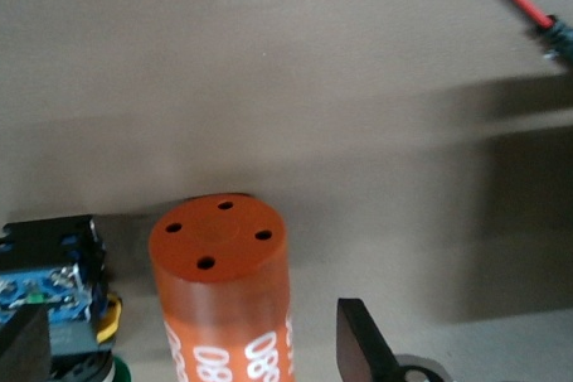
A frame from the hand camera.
**How far off are the gripper fingertips from the buttons at pixel (45, 275)? Give it in centimetres. Leave out the unit.**
5.1

